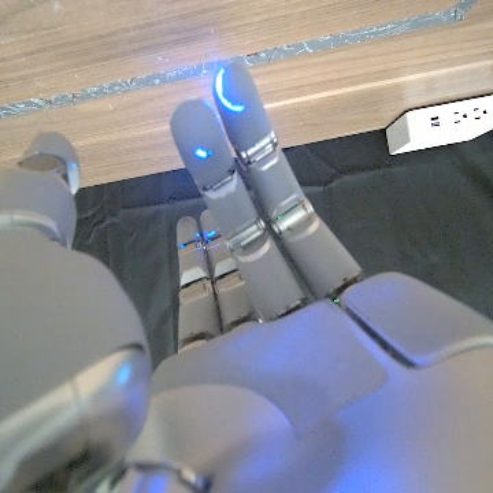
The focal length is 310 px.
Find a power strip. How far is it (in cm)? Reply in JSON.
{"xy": [447, 123], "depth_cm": 45.9}
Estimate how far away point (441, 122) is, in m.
0.459
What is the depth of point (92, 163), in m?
0.442
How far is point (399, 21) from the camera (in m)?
0.262
